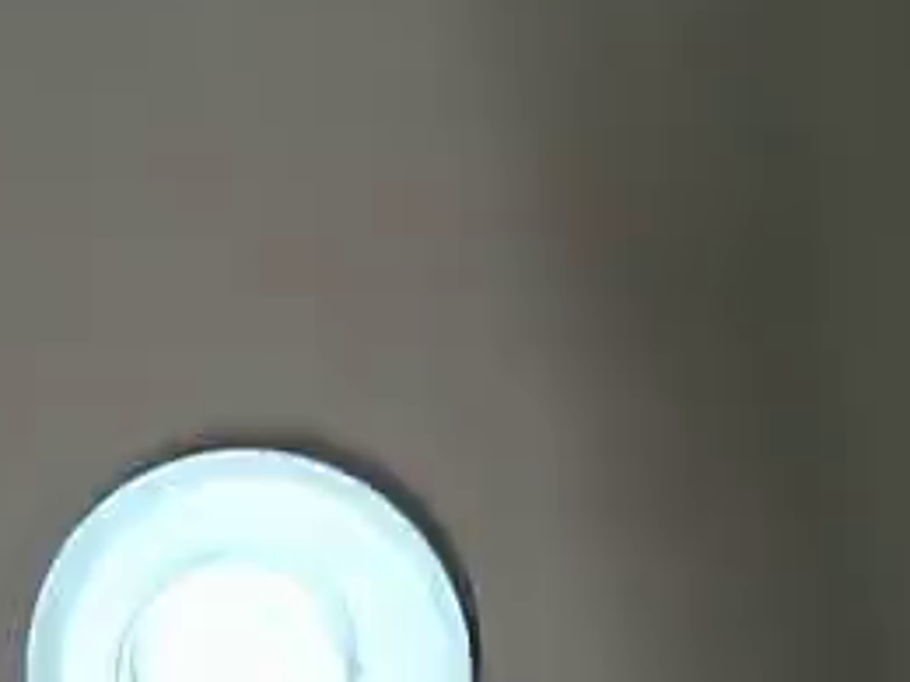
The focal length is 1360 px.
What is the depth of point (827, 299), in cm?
55.2
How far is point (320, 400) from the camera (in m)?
0.57
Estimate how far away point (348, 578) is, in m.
0.57
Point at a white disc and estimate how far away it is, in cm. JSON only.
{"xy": [250, 645], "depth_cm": 58.0}
